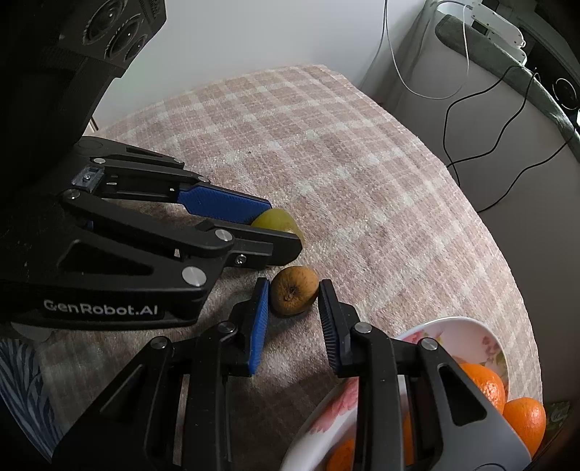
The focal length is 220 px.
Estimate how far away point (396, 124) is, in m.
0.224
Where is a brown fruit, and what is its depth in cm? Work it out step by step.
Location: (294, 295)
Edges: (293, 316), (295, 265)
Size in pixels = sqrt((295 - 293)^2 + (316 - 265)^2) = 51 px
Physical size ≈ 2.7 cm
Distance from the camera = focal length * physical size / size in pixels = 220 * 2.7 / 51 = 11.6 cm
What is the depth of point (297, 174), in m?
0.171
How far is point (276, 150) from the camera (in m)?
0.179
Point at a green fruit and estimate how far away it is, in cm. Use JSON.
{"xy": [277, 219], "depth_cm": 12.6}
